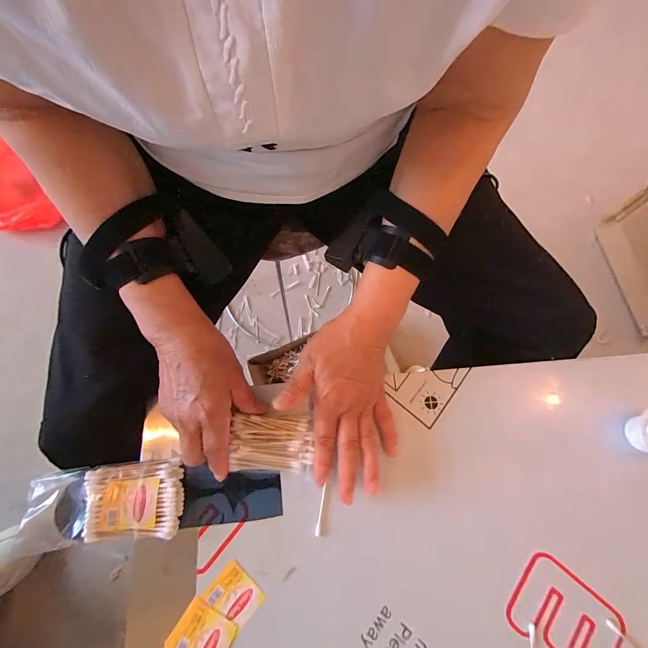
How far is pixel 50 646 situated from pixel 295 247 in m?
0.827

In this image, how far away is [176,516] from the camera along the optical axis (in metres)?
0.287

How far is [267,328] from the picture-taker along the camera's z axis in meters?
0.828

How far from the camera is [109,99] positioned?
172 millimetres

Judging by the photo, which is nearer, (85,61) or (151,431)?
(85,61)

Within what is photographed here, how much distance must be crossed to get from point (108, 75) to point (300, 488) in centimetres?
32.9

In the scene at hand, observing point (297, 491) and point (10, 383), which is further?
point (10, 383)

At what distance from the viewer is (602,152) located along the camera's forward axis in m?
1.322

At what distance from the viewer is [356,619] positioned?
0.276 m

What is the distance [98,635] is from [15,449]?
1.670 ft

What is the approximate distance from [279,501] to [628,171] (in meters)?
1.712

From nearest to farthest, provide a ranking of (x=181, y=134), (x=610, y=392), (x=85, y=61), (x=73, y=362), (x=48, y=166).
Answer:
1. (x=85, y=61)
2. (x=181, y=134)
3. (x=48, y=166)
4. (x=73, y=362)
5. (x=610, y=392)

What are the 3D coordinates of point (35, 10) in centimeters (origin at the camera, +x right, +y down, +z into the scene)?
(-12.3, -13.3, 13.6)

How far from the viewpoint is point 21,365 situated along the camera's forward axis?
881mm

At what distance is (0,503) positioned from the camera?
0.762m

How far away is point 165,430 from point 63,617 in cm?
62.1

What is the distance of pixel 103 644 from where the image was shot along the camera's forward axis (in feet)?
1.919

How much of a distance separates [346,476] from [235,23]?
317 mm

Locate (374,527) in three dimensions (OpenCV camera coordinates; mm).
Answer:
(48, 192, 301)

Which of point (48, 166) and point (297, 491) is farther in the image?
point (297, 491)

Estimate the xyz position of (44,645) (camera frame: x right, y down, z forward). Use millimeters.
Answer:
(-499, 574, 569)

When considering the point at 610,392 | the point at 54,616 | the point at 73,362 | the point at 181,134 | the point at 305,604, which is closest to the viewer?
the point at 181,134

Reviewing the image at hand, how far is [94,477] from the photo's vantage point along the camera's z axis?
0.944 ft
